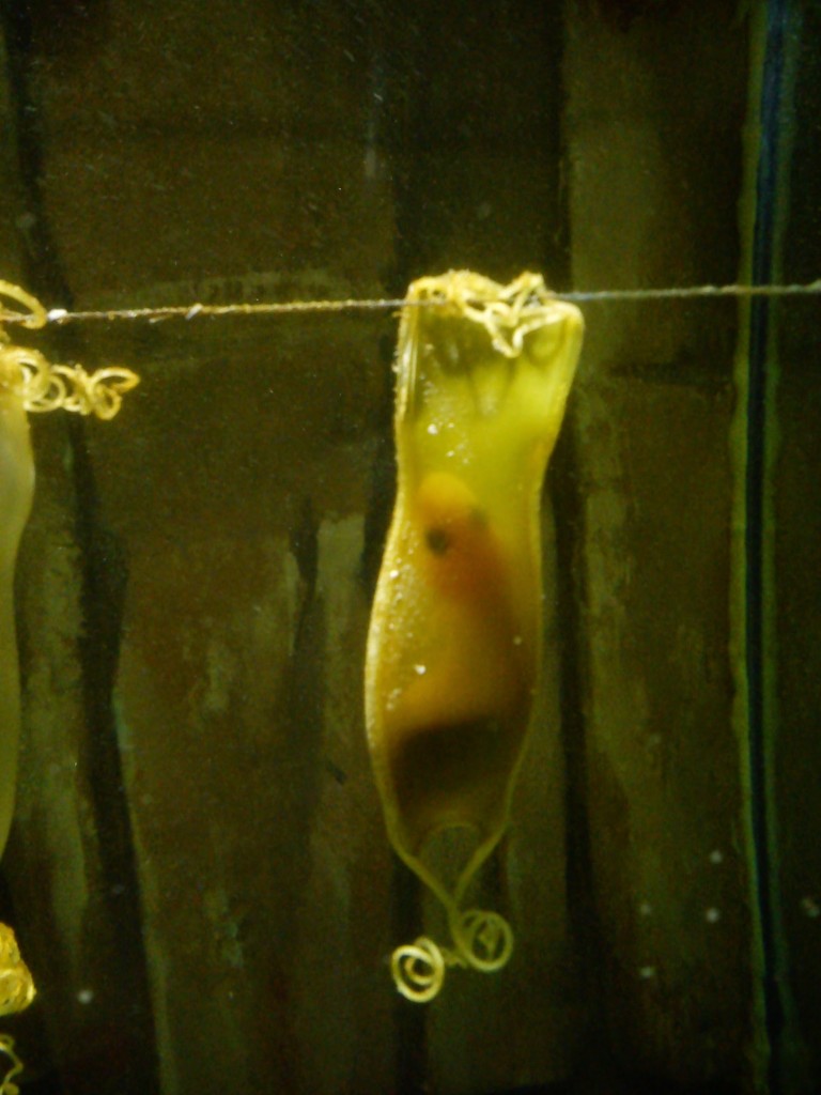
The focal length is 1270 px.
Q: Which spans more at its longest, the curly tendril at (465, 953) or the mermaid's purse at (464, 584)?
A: the mermaid's purse
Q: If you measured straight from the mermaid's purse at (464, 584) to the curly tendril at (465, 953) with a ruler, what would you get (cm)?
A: approx. 3.9 cm
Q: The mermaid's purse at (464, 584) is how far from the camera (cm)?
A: approx. 12.6 cm
